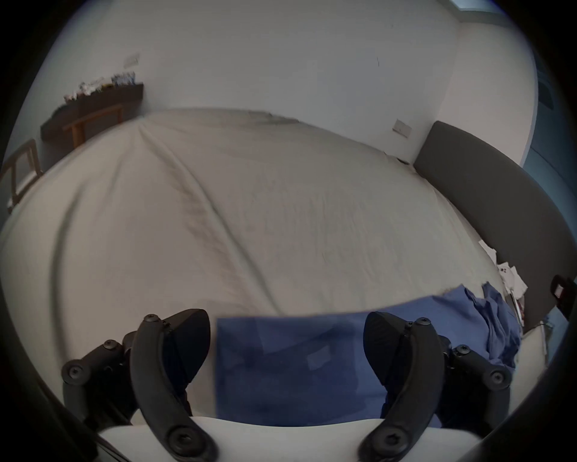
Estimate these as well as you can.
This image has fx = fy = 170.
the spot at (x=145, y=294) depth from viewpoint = 9.8cm.
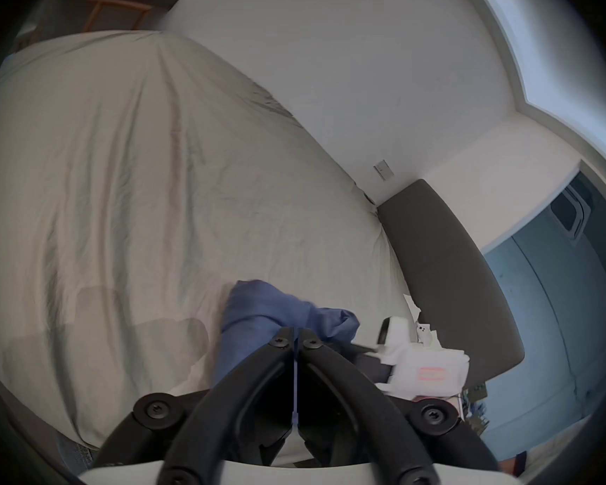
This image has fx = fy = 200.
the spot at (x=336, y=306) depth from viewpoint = 40.7cm.
